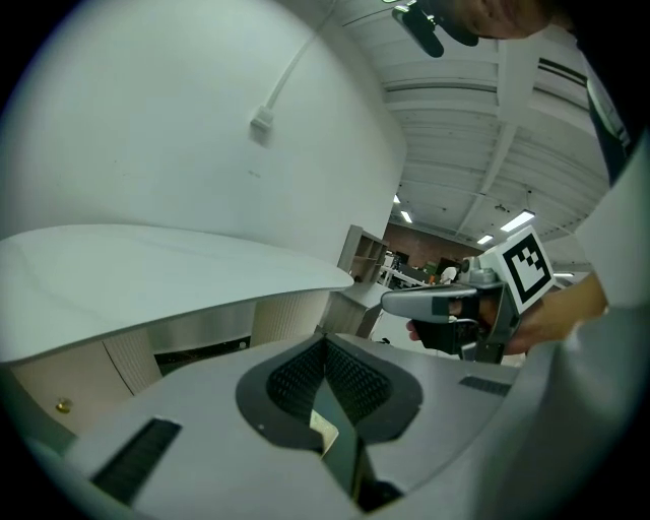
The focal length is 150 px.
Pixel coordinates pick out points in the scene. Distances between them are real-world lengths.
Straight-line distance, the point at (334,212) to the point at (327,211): 0.083 m.
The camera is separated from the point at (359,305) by 1.316 m.
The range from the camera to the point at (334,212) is 1.137 m.
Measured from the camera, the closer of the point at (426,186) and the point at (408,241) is the point at (426,186).
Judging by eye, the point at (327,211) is 1.076 m from the camera.
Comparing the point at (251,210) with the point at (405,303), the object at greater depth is the point at (251,210).
